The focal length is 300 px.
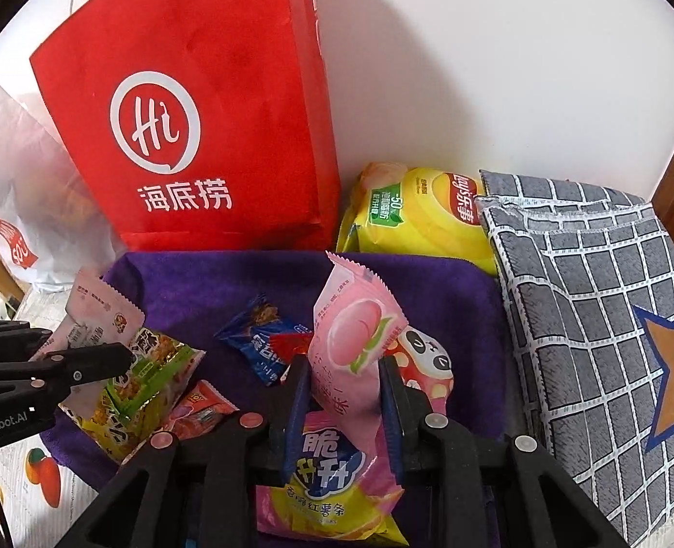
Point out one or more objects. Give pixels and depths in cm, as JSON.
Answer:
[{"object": "grey checked cloth", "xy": [597, 327], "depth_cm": 16.6}, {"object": "pink-and-yellow sweet potato bag", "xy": [335, 487], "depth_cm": 10.0}, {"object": "yellow chip bag", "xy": [417, 215], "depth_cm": 23.6}, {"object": "pink peach-print packet", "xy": [354, 331], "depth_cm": 10.0}]

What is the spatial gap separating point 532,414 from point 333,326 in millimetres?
156

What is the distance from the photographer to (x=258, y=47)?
0.380 feet

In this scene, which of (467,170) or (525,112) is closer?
(525,112)

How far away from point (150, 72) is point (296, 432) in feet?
0.67

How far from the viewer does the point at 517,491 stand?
0.04m

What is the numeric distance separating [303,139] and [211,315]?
0.16 meters

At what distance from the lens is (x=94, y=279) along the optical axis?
12.8 centimetres

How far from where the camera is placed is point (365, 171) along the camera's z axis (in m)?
0.28

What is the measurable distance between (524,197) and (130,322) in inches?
12.38

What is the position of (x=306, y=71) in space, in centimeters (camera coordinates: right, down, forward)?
(-1.8, -11.4, 13.9)

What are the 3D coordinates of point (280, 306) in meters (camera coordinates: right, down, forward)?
(-0.044, 0.025, 0.231)

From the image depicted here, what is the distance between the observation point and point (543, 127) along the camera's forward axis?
22.5cm

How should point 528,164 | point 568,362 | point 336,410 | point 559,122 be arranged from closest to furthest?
point 336,410 < point 568,362 < point 559,122 < point 528,164

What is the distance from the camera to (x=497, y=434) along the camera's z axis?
0.417 feet

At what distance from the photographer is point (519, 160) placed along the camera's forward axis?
261 mm

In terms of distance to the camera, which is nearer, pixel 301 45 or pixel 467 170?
pixel 301 45

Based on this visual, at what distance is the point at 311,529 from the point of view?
0.310 ft
